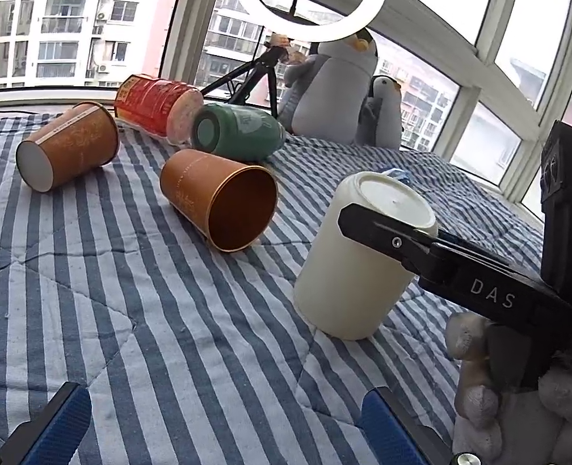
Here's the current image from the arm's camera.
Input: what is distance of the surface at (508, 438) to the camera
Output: 150 millimeters
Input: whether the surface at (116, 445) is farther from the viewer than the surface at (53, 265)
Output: no
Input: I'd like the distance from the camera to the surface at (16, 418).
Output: 107 millimeters
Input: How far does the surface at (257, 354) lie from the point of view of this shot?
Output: 201 millimeters
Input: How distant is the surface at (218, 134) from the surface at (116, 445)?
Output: 359 millimeters
